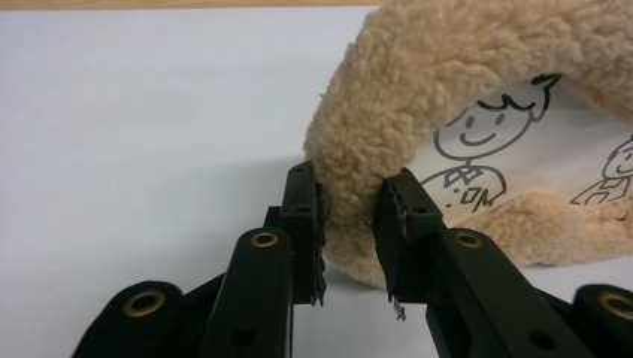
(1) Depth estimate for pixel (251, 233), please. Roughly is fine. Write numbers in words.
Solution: seventy-six millimetres
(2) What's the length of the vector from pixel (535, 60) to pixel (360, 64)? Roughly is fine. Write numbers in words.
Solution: forty-four millimetres
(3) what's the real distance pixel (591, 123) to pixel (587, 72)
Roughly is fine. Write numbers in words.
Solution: thirty-three millimetres
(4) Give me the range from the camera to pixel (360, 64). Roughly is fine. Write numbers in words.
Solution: ninety-one millimetres
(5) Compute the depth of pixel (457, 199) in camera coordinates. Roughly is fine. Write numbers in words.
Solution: one hundred thirty-seven millimetres
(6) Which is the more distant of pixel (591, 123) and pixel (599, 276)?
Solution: pixel (599, 276)
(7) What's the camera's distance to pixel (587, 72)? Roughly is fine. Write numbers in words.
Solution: eighty-seven millimetres
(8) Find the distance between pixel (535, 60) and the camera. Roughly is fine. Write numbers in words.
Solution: eighty-two millimetres
